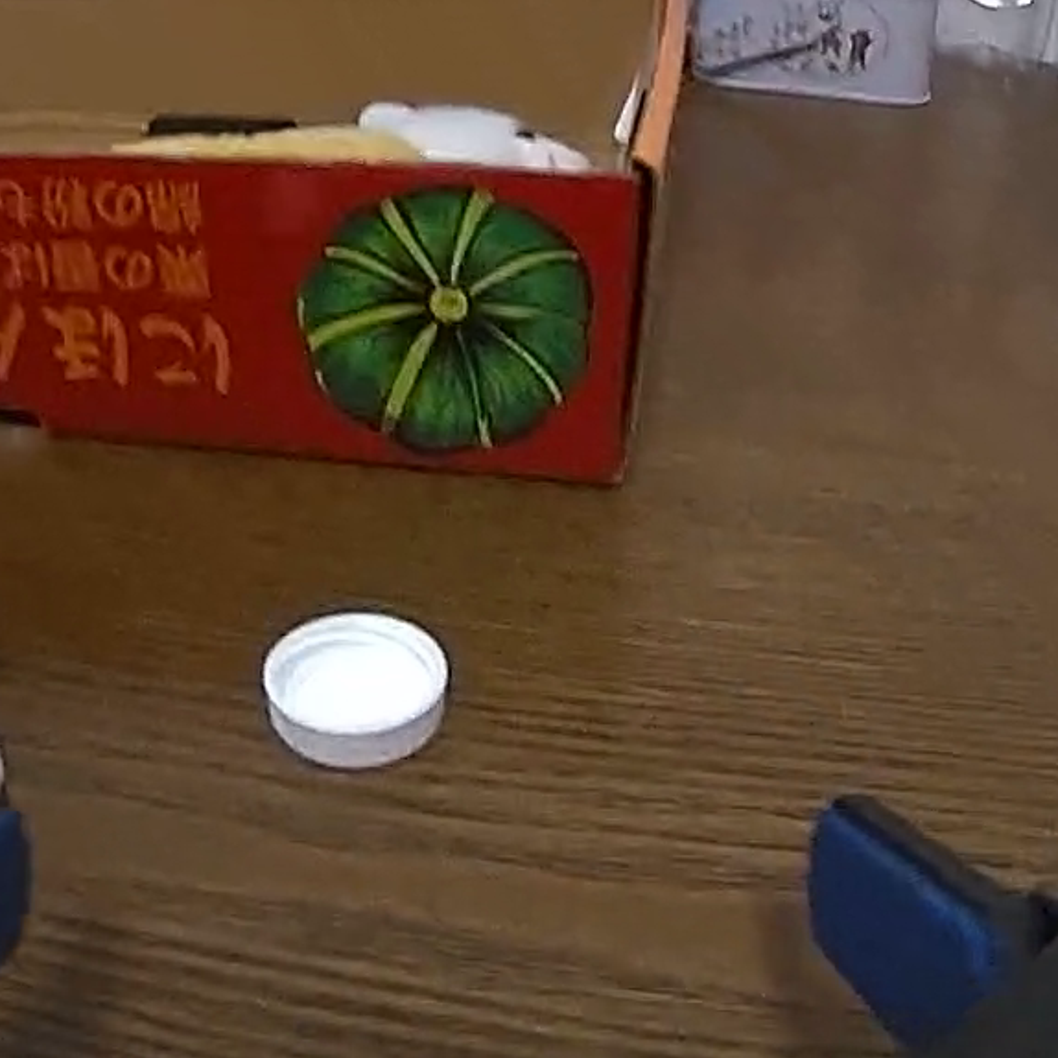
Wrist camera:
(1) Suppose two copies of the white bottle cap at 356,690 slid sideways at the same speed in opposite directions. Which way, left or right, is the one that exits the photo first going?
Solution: left
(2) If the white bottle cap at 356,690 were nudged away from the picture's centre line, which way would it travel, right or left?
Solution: left
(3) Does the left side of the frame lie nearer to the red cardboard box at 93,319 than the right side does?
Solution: yes
